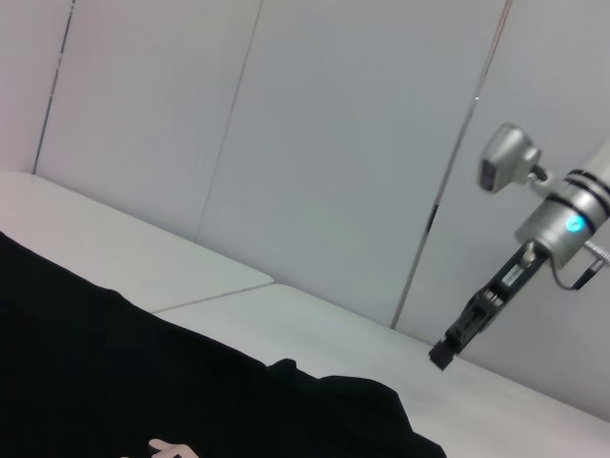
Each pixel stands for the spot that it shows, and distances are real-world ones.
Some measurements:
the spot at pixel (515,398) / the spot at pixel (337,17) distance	60.0 cm.
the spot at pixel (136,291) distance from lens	74.9 cm.
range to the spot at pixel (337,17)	95.0 cm.
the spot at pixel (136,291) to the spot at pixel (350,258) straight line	35.2 cm.
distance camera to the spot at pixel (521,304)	87.4 cm.
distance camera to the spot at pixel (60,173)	116.8 cm.
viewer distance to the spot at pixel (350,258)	96.6 cm.
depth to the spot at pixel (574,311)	84.8 cm.
